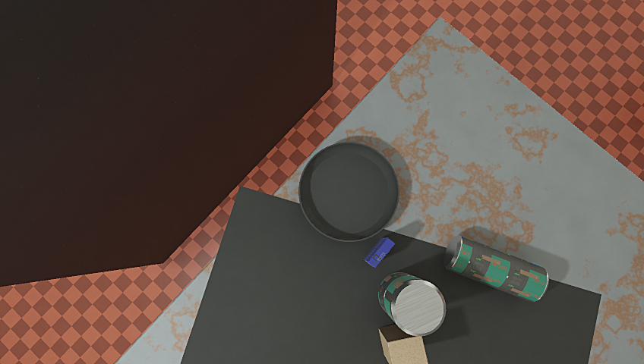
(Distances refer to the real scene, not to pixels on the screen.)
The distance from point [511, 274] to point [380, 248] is 18.4 centimeters.
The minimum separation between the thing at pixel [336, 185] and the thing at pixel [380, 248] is 1.0 centimeters.
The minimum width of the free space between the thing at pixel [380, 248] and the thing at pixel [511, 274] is 8.4 centimeters.
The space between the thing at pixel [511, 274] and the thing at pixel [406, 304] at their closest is 4.2 centimeters.
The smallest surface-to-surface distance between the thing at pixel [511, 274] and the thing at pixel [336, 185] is 9.4 centimeters.
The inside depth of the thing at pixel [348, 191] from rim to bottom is 2.2 centimeters.
